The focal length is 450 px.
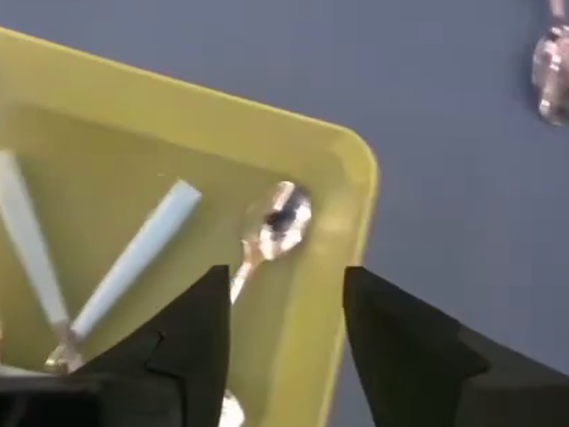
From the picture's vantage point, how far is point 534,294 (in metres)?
0.265

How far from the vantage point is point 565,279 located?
10.63 inches

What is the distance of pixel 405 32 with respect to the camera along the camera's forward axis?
0.267 metres

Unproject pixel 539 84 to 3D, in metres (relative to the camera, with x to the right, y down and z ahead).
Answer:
(0.154, -0.078, 0.280)

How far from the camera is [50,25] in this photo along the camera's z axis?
0.225 m

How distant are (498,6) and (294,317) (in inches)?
9.01

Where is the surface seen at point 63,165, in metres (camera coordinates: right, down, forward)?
(-0.112, -0.024, 0.216)

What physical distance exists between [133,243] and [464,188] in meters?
0.186

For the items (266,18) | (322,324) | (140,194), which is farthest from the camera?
(266,18)

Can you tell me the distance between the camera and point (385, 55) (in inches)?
10.35

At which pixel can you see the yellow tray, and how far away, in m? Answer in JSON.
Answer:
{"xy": [357, 162], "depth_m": 0.188}

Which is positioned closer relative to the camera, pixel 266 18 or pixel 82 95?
pixel 82 95

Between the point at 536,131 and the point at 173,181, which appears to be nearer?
the point at 173,181

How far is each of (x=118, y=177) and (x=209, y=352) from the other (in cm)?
16.9

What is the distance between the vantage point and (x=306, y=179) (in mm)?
232

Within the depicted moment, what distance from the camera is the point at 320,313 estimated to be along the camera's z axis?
0.635 ft

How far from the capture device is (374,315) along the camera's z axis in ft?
0.287

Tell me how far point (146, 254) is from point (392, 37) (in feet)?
0.616
